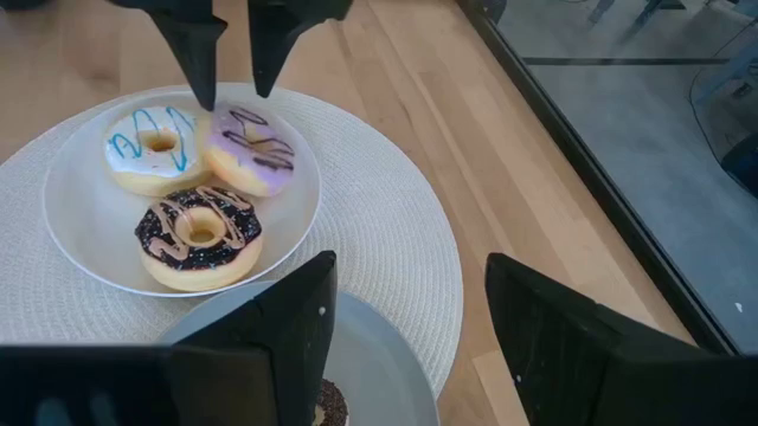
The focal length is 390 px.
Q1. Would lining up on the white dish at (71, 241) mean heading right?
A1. No.

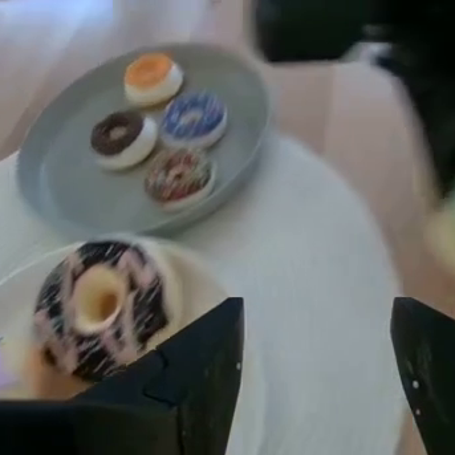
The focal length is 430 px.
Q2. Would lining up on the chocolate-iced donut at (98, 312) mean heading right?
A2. No.

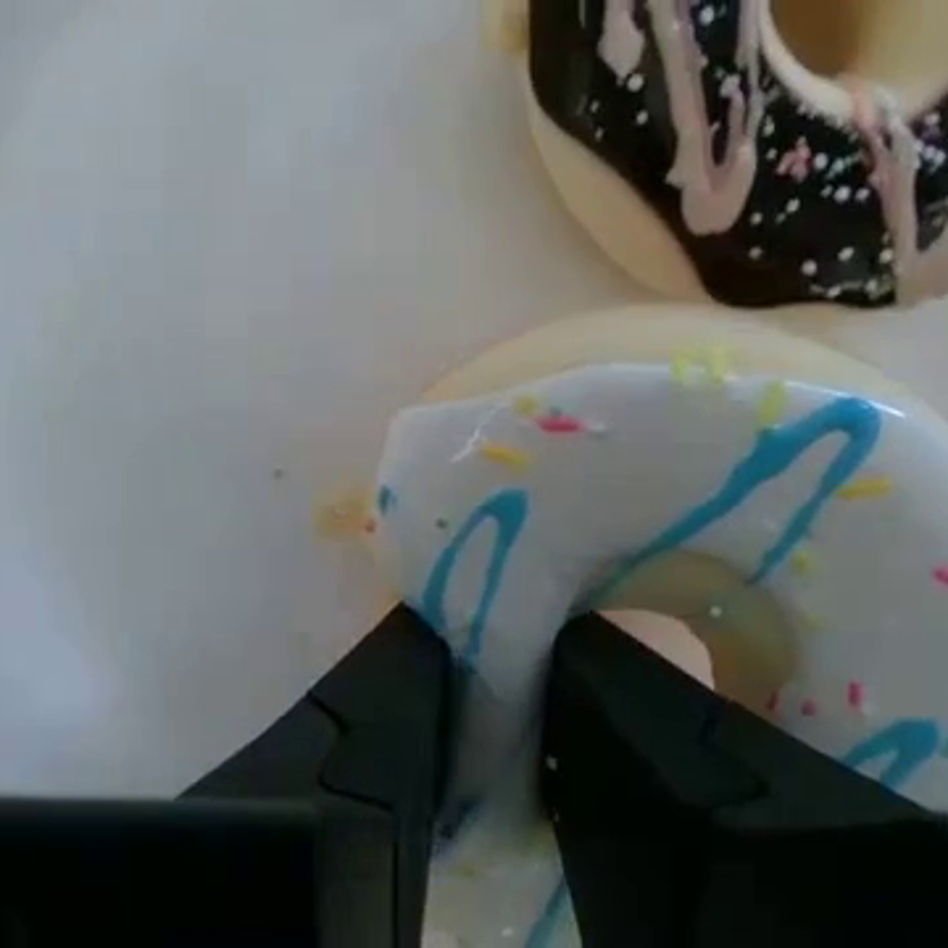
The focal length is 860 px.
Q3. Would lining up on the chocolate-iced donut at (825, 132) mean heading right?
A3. Yes.

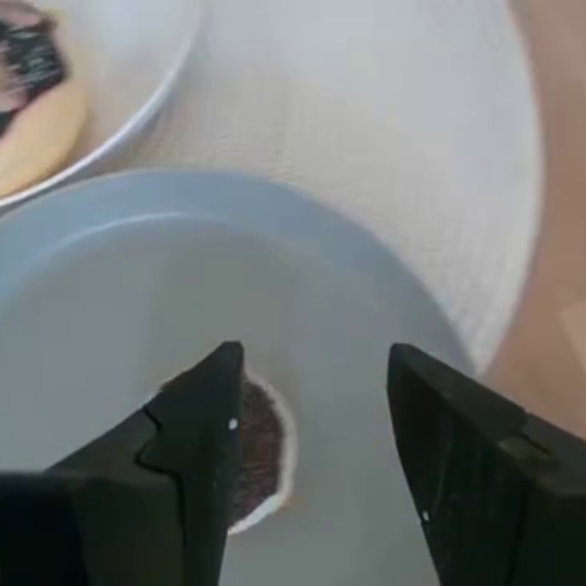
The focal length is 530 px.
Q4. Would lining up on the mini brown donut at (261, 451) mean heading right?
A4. No.

